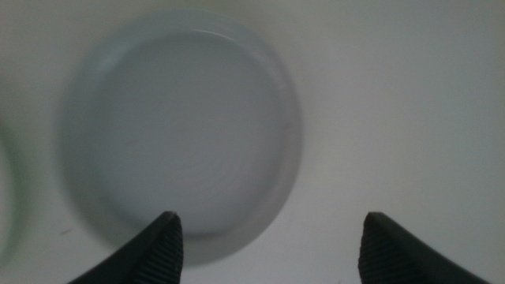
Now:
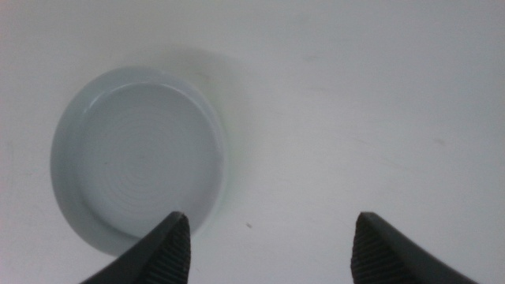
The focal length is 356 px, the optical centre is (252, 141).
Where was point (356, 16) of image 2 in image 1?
out of view
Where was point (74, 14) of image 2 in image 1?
out of view
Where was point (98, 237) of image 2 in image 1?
out of view
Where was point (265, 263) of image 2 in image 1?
hidden
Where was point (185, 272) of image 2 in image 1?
on the gripper
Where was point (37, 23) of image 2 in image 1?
out of view
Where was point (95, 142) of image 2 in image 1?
out of view
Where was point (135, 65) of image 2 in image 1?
out of view
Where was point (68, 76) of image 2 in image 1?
out of view
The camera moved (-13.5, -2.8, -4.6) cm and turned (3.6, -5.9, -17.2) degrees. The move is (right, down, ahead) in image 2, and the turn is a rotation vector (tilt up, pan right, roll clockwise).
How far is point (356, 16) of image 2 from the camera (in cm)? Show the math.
In image 1: out of view, so can't triangulate
Depth ≈ 34.5 cm
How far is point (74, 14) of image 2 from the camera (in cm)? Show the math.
In image 1: out of view, so can't triangulate
Depth ≈ 39.9 cm
